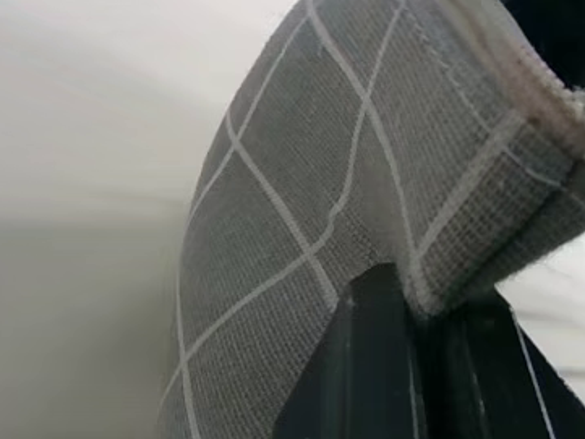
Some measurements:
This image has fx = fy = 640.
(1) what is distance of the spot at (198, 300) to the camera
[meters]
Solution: 0.134
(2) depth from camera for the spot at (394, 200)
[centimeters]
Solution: 8.7
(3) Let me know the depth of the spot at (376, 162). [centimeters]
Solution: 9.8
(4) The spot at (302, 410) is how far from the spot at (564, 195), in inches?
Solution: 1.4
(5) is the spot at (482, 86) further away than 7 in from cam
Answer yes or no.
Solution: no
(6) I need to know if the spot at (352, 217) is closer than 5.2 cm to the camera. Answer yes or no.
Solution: no
